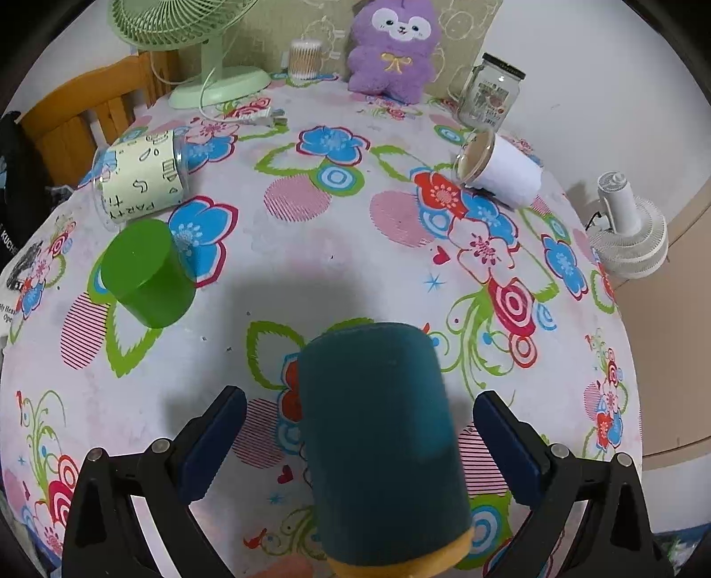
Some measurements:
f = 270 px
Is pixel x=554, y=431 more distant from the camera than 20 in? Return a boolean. false
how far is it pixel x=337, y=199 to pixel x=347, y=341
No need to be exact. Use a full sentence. Between pixel x=337, y=199 and pixel x=347, y=341, the distance is 6 in.
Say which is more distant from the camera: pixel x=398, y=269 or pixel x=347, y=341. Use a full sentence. Of the two, pixel x=398, y=269 and pixel x=347, y=341, the farther is pixel x=398, y=269.
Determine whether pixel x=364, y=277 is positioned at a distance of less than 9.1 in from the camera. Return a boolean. true
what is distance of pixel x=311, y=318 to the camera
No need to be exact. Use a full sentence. Measured from the camera, pixel x=311, y=318 is 6 in away.
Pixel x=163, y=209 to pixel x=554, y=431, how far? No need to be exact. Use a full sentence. The distance of pixel x=163, y=209 from pixel x=554, y=431 is about 14 in.
